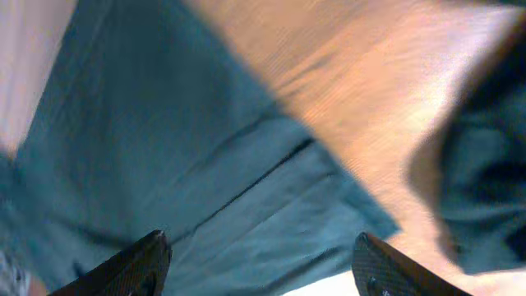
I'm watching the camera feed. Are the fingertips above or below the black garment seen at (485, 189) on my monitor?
In the image, the fingertips are below the black garment seen at (485, 189).

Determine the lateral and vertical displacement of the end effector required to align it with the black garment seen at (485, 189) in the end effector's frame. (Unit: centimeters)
The in-plane displacement from the gripper axis to the black garment seen at (485, 189) amounts to 16.1 centimeters to the right and 3.5 centimeters down.

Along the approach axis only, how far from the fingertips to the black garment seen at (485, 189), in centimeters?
To be level with the black garment seen at (485, 189), the gripper must still advance 8.9 centimeters.

